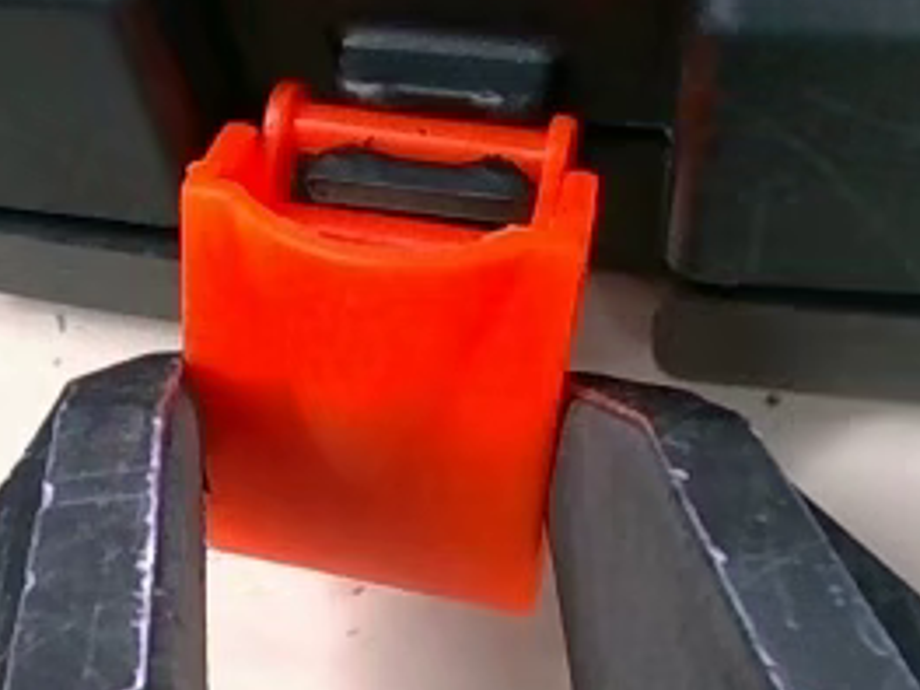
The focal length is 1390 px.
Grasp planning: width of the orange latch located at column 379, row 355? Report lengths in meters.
0.028 meters
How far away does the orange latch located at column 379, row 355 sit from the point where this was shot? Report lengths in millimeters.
96 millimeters
